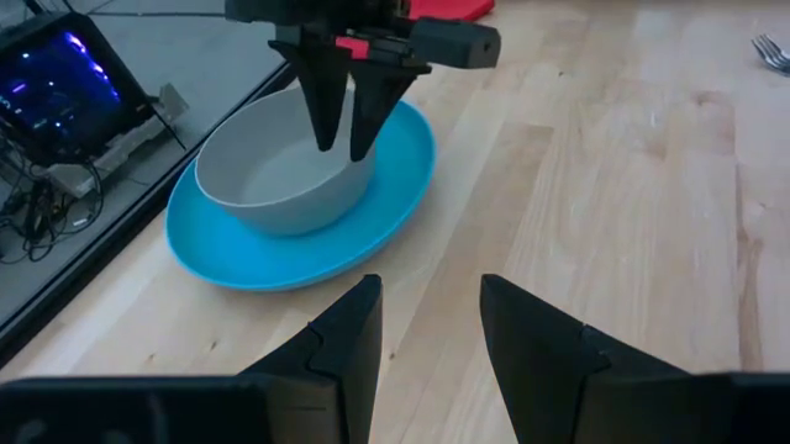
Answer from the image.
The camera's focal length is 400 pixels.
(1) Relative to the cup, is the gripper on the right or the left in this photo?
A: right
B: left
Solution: A
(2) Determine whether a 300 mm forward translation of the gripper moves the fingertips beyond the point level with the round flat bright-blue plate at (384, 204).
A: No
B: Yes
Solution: B
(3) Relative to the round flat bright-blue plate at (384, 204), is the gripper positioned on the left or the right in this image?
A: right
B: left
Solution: A
